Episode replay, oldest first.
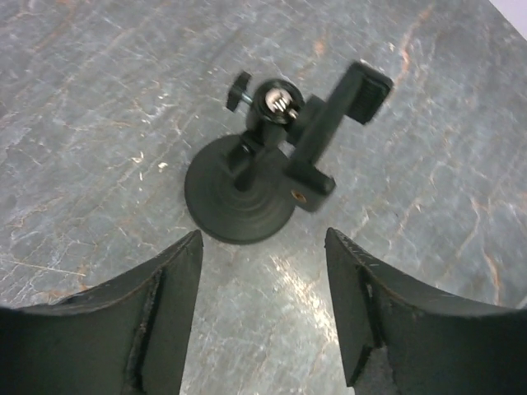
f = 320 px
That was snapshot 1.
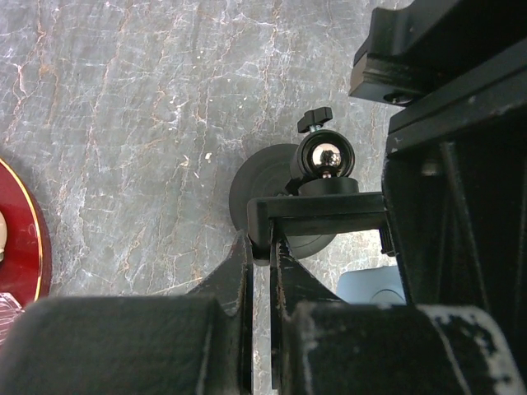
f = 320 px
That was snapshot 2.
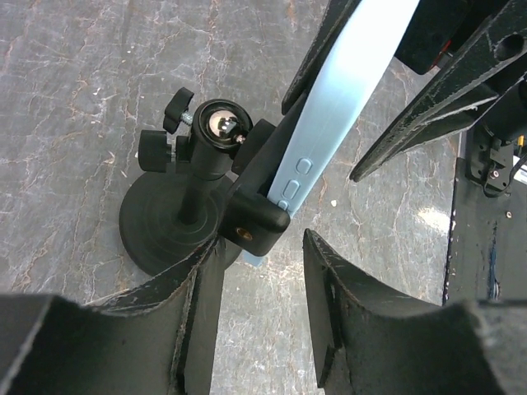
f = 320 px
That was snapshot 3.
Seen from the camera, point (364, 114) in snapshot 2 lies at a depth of 0.343 metres.
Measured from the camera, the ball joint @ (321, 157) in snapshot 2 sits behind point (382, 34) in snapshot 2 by 0.092 metres.
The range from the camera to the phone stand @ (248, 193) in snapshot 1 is 0.309 metres.
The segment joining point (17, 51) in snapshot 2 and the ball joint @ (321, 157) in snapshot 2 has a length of 0.400 metres.
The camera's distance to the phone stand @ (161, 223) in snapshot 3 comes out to 0.273 metres.
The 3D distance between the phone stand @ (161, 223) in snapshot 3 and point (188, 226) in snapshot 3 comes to 0.023 metres.
